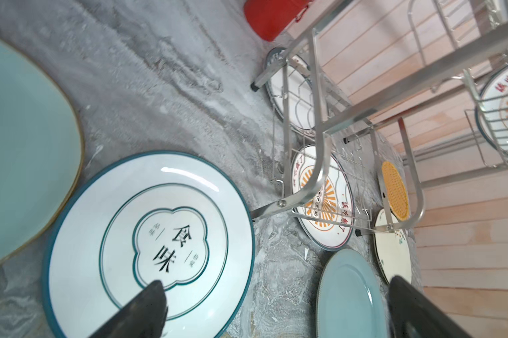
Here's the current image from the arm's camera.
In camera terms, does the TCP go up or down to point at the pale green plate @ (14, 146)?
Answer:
Go up to aim at the pale green plate @ (14, 146).
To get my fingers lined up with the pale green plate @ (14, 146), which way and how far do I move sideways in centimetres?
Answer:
From here, 22.7 cm left.
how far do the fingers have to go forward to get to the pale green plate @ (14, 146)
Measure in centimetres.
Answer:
Estimated 12.3 cm.
